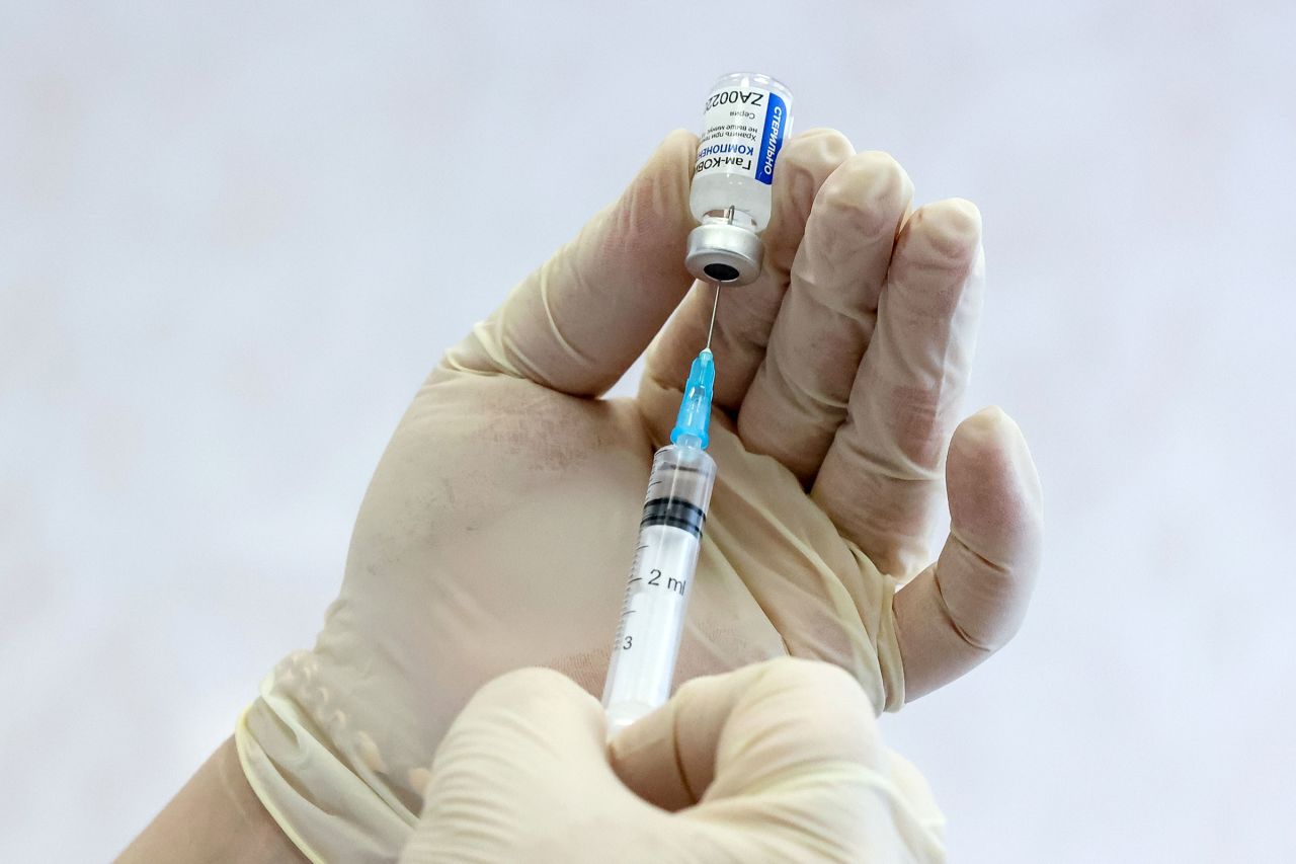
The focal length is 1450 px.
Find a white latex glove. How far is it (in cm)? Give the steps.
Location: (573, 486)
Edges: (236, 733), (981, 286)
Size in pixels = sqrt((981 - 236)^2 + (733 - 286)^2) = 869 px
True size ≈ 17.3 cm
Distance = focal length * true size / size in pixels = 1450 * 17.3 / 869 = 28.9 cm
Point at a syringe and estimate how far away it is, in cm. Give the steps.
Location: (665, 557)
Edges: (623, 728), (720, 288)
Size in pixels = sqrt((720 - 623)^2 + (728 - 288)^2) = 451 px
True size ≈ 7.8 cm
Distance = focal length * true size / size in pixels = 1450 * 7.8 / 451 = 25.1 cm
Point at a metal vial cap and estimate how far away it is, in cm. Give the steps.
Location: (723, 253)
Edges: (689, 246), (759, 259)
Size in pixels = sqrt((759 - 689)^2 + (259 - 246)^2) = 71 px
True size ≈ 1.3 cm
Distance = focal length * true size / size in pixels = 1450 * 1.3 / 71 = 26.5 cm
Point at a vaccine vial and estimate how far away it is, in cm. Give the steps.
Location: (736, 174)
Edges: (718, 281), (752, 73)
Size in pixels = sqrt((752 - 718)^2 + (281 - 73)^2) = 211 px
True size ≈ 4.0 cm
Distance = focal length * true size / size in pixels = 1450 * 4.0 / 211 = 27.5 cm
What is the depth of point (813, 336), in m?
0.285
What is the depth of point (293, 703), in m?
0.286
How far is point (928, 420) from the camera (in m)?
0.284
